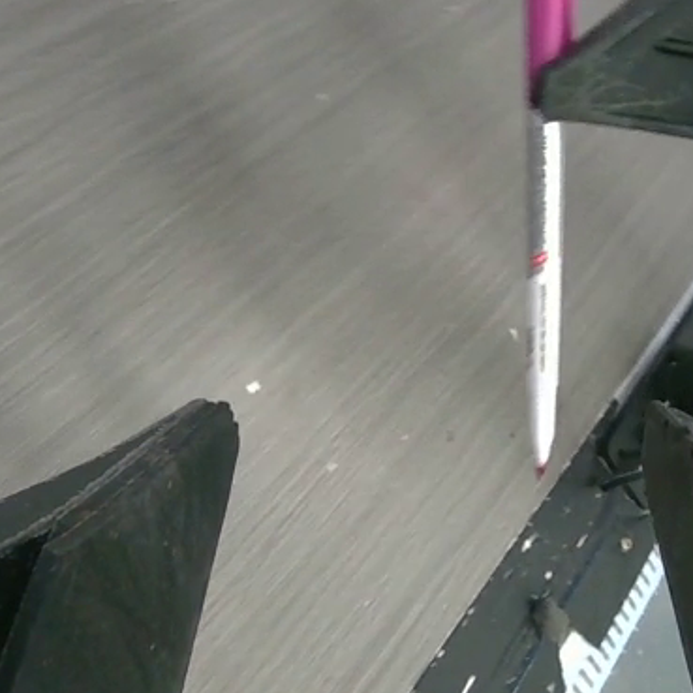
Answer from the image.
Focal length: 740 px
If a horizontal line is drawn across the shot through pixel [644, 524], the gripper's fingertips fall above it.
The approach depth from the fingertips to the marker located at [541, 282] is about 0.08 m.
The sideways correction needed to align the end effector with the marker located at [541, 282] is 0.03 m to the right.
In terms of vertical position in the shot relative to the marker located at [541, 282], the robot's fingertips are further down.
